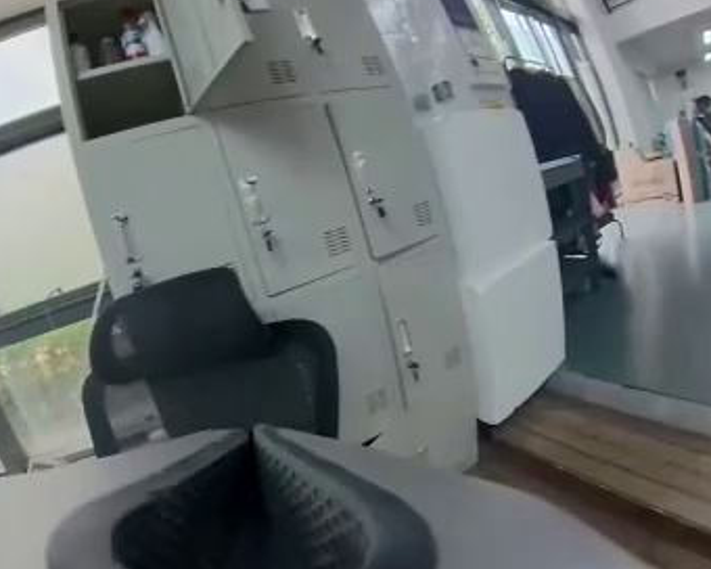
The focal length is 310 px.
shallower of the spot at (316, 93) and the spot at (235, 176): The spot at (235, 176).
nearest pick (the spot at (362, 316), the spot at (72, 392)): The spot at (362, 316).
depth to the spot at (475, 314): 1037 mm.
